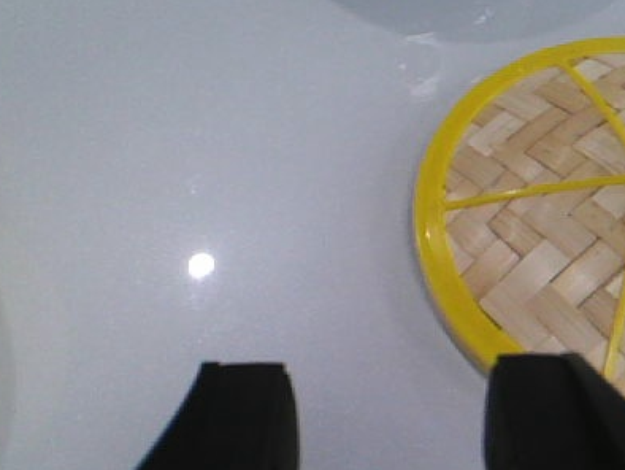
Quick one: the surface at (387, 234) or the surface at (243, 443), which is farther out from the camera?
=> I think the surface at (387, 234).
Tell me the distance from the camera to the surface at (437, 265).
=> About 36.5 cm.
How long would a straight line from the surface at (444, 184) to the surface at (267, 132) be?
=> My estimate is 11.5 cm.
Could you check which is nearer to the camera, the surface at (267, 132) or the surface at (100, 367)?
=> That would be the surface at (100, 367).
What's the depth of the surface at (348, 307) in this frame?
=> Maybe 38.4 cm.
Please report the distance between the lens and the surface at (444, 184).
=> That's 38.4 cm.
